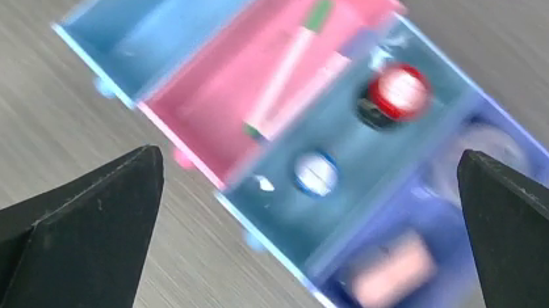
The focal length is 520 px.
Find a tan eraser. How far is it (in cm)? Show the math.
Pixel: (403, 269)
Opposite edges: (359, 301), (427, 250)
Size in pixels = sqrt((427 - 359)**2 + (301 - 250)**2) = 85 px
True size ~ 5.8 cm
Distance = focal length * true size / size in pixels = 520 * 5.8 / 85 = 35.5 cm
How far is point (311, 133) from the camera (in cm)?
39.3
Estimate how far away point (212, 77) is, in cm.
39.4
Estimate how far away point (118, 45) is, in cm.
39.5
